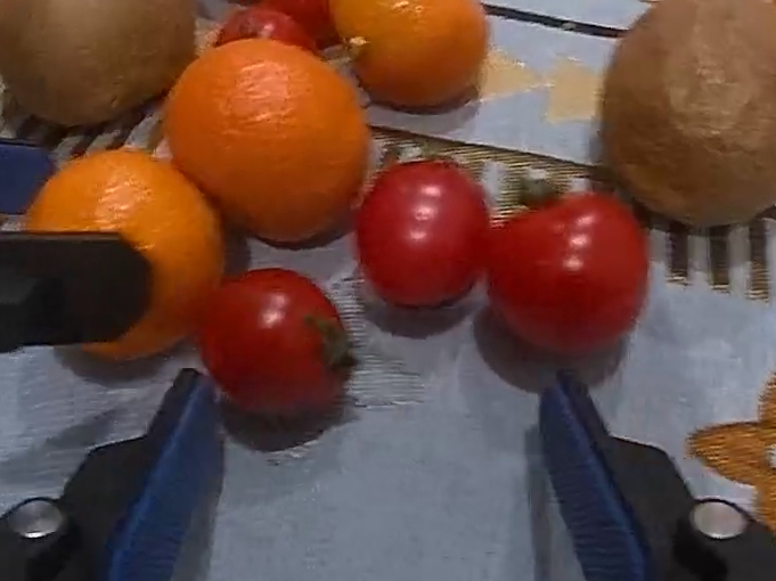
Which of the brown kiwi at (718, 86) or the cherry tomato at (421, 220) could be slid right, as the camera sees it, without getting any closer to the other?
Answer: the brown kiwi
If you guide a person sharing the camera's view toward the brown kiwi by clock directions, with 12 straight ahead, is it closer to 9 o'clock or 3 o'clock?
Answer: 3 o'clock
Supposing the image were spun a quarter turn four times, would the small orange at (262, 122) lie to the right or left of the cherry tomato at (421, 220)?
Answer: left
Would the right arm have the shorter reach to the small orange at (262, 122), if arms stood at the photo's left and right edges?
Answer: no
